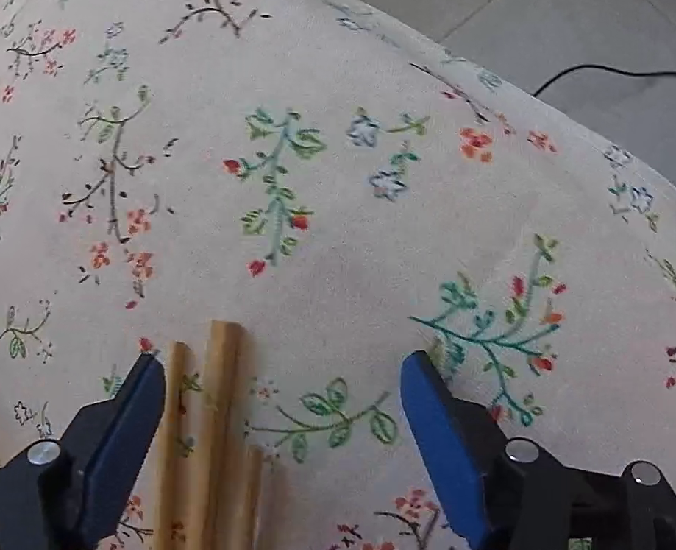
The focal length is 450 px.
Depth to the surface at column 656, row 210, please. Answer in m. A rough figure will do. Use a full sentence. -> Along the camera's viewing axis, the surface at column 656, row 210 is 0.13 m out.
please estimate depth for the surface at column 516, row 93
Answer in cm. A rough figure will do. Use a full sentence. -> From the lens, the surface at column 516, row 93 is about 16 cm away.
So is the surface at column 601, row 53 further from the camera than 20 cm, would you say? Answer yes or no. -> Yes
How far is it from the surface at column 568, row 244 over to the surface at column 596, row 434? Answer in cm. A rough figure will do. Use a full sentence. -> The distance from the surface at column 568, row 244 to the surface at column 596, row 434 is 6 cm.
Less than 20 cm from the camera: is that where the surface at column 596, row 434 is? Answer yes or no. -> Yes
